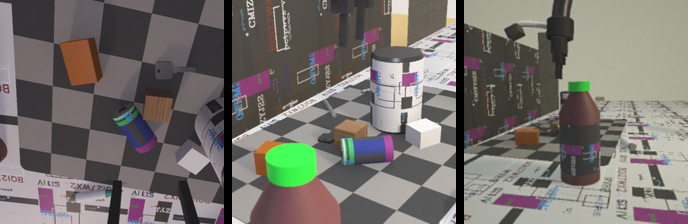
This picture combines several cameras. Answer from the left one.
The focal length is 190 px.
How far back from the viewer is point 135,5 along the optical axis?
8.49 inches

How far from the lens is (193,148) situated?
0.252m

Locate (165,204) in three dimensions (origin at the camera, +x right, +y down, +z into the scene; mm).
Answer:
(94, 160, 328)

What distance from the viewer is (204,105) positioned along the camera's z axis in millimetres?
243

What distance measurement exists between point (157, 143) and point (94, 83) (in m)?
0.125

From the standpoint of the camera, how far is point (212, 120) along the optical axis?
0.681ft

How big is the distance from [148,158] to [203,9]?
211mm

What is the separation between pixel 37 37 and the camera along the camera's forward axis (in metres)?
0.248

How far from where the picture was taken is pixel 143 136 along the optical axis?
0.802ft

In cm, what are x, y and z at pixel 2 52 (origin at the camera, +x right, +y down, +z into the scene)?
(-13.4, -7.4, 26.5)

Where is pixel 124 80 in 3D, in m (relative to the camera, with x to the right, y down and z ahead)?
(0.018, -0.040, 0.252)

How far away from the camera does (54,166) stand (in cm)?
32.7

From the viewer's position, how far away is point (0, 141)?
1.040 feet

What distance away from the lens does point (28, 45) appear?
0.833ft

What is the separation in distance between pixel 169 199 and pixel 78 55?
0.888 feet
